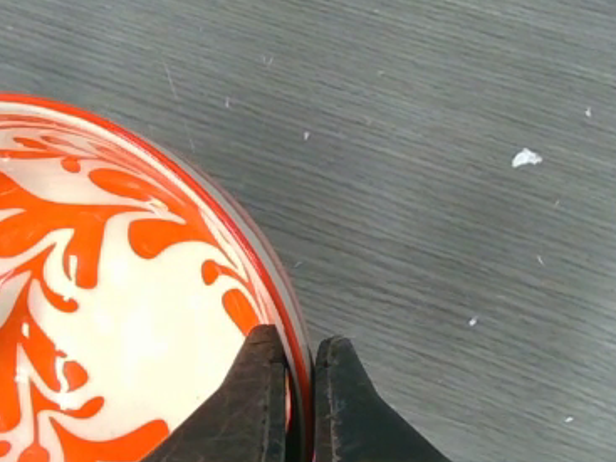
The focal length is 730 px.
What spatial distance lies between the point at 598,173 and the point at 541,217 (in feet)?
0.083

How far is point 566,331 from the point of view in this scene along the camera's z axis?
26.1cm

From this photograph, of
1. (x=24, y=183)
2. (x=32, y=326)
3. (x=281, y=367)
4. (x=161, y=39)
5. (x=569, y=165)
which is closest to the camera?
(x=281, y=367)

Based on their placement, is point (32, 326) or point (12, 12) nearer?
point (32, 326)

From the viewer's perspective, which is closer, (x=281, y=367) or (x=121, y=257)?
(x=281, y=367)

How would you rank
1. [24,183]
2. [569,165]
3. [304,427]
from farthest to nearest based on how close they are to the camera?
[569,165] > [24,183] > [304,427]

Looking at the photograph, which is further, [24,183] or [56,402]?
[56,402]

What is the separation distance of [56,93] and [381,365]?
6.84 inches

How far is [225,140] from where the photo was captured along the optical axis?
0.949ft

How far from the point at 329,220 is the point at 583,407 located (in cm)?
11.6

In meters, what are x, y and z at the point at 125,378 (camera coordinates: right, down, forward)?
(-0.046, 0.037, 0.181)

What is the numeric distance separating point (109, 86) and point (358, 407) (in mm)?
233

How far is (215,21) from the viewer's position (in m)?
0.292

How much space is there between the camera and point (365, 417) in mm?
97

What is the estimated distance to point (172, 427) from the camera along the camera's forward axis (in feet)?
0.583

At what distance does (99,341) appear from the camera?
0.182 meters

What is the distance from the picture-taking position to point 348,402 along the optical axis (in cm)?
10.2

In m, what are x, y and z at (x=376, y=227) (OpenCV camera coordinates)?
(0.026, -0.001, 0.276)

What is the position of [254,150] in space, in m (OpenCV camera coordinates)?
(-0.021, -0.031, 0.287)

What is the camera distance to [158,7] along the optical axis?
29.7 cm

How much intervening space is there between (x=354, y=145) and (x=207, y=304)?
0.127 metres

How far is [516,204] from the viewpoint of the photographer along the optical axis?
26.6 cm

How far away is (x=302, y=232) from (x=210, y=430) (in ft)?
0.629
